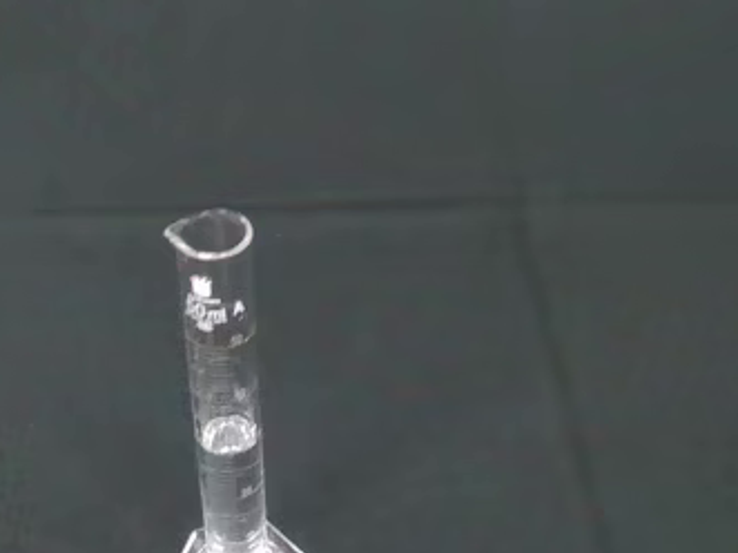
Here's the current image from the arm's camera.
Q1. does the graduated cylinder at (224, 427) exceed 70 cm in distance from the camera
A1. No

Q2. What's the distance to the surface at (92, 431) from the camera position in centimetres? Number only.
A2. 66.2

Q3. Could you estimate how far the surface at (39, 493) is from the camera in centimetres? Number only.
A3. 63.1

